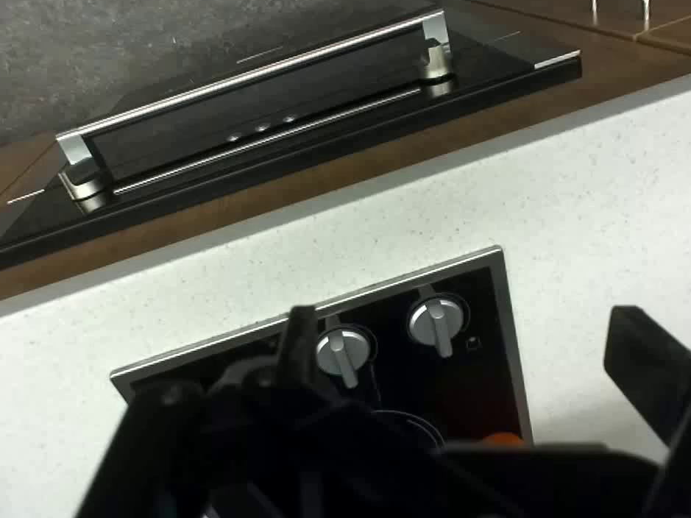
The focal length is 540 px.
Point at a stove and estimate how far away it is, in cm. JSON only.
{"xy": [197, 138], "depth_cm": 57.0}
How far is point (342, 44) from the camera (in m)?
0.544
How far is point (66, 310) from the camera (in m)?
0.365
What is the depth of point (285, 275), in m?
0.378
